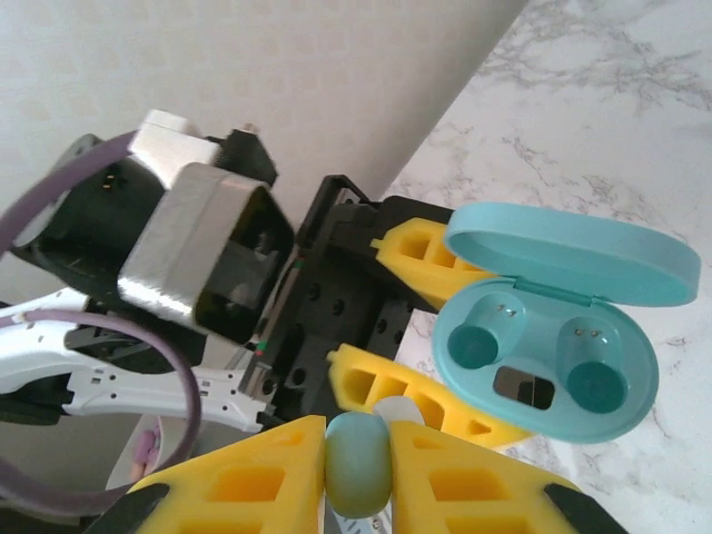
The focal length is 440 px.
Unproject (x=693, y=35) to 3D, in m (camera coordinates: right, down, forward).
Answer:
(0.356, -0.249, 0.461)

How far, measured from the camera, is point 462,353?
126 mm

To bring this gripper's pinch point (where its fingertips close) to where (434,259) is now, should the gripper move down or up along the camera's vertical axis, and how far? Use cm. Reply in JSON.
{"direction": "up", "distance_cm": 3.9}

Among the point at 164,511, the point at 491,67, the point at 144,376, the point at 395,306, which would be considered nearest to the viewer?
the point at 164,511

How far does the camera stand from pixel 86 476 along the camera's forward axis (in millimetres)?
967

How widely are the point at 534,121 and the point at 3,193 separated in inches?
26.83

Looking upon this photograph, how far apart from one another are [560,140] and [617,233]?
49.1cm

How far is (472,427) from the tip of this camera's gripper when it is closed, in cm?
5.2

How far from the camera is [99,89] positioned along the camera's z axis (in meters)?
0.535

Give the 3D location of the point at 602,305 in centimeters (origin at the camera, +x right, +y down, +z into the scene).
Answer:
(6.9, 1.0, 12.2)

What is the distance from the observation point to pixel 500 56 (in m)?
0.662

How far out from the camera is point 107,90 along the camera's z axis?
21.22 inches

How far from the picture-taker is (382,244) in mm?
155

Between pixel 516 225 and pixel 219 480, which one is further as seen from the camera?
pixel 516 225

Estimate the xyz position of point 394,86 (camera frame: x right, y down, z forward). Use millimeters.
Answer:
(62, -299, 709)

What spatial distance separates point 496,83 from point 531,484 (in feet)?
2.228

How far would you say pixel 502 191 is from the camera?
55.9 centimetres

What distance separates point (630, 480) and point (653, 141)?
32.7 centimetres

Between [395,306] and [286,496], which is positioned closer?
[286,496]

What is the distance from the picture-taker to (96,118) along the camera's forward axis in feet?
1.801

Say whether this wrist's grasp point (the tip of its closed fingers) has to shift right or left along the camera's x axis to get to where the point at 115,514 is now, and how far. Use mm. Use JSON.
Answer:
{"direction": "left", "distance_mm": 32}

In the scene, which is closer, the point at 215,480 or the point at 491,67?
the point at 215,480

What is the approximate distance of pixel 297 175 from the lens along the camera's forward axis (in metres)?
0.714

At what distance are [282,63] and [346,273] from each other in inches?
21.23

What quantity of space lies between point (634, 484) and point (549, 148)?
1.214ft

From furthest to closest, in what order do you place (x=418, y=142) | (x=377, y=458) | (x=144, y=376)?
(x=418, y=142) → (x=144, y=376) → (x=377, y=458)

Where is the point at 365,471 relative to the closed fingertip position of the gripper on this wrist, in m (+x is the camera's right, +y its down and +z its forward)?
(0.001, 0.001, -0.015)
